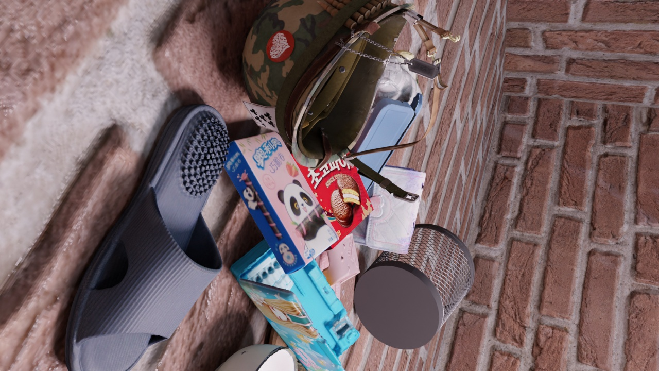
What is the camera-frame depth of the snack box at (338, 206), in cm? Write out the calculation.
Edge pixels: (299, 164), (331, 248)
Real size parallel to the image plane: about 12.8 cm
Apparent size = sqrt((331 - 299)^2 + (248 - 164)^2) = 90 px
Focal length: about 470 px
Depth = focal length * real size / apparent size = 470 * 12.8 / 90 = 66.8 cm
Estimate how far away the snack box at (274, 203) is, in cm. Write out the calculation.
Edge pixels: (244, 137), (313, 260)
Real size parallel to the image plane: about 15.9 cm
Apparent size = sqrt((313 - 244)^2 + (260 - 137)^2) = 141 px
Depth = focal length * real size / apparent size = 470 * 15.9 / 141 = 53.0 cm
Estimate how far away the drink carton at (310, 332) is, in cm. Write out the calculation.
Edge pixels: (296, 284), (333, 358)
Real size parallel to the image plane: about 12.6 cm
Apparent size = sqrt((333 - 296)^2 + (358 - 284)^2) = 83 px
Depth = focal length * real size / apparent size = 470 * 12.6 / 83 = 71.3 cm
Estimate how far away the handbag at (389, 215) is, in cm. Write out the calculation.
Edge pixels: (398, 167), (377, 250)
Real size parallel to the image plane: about 16.1 cm
Apparent size = sqrt((398 - 377)^2 + (250 - 167)^2) = 86 px
Depth = focal length * real size / apparent size = 470 * 16.1 / 86 = 88.0 cm
